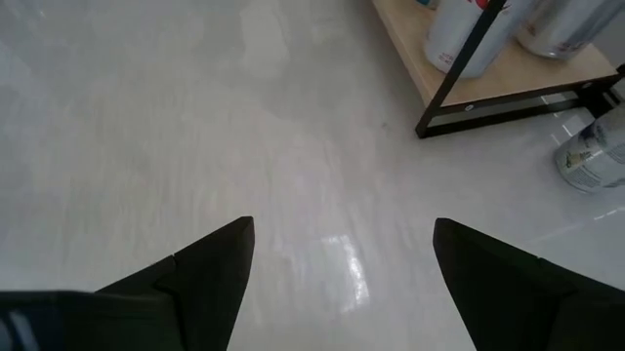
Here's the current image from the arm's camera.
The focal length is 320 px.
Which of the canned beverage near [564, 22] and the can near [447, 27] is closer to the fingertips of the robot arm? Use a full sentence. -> Among the canned beverage near [564, 22] and the can near [447, 27], the end effector's fingertips are closer to the can.
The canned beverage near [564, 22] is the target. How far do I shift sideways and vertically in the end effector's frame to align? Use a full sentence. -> In the gripper frame, pointing the fingers straight at the canned beverage near [564, 22] calls for a shift of 0.203 m right and 0.085 m up.
